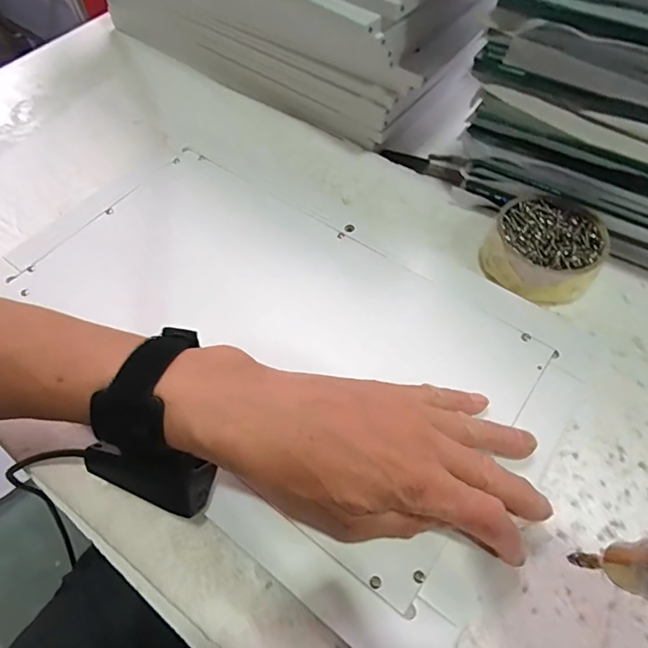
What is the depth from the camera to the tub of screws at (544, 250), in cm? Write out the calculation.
Edges: (492, 223), (597, 275)
Real size across the view ≈ 9.2 cm
Apparent size = sqrt((597 - 492)^2 + (275 - 223)^2) = 117 px
Focal length ≈ 470 px
Depth = focal length * real size / apparent size = 470 * 9.2 / 117 = 37.0 cm
